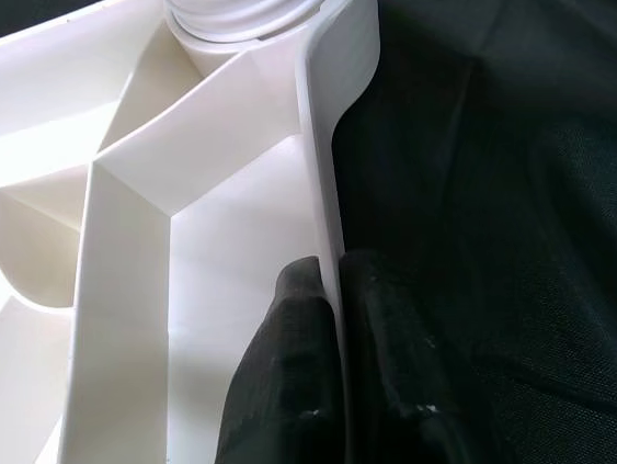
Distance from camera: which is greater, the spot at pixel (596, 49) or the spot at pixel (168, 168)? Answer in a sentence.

That's the spot at pixel (168, 168).

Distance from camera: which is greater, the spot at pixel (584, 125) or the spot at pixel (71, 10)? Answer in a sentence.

That's the spot at pixel (71, 10).

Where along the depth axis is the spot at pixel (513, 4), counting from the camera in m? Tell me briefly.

Looks like 0.121 metres.

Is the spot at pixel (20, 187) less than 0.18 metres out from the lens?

Yes.

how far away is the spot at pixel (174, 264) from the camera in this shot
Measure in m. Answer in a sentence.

Its depth is about 0.139 metres.

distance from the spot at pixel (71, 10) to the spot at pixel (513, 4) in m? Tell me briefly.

About 0.136 metres apart.

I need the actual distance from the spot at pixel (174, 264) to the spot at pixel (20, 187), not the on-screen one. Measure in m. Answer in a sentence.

That's roughly 0.053 metres.

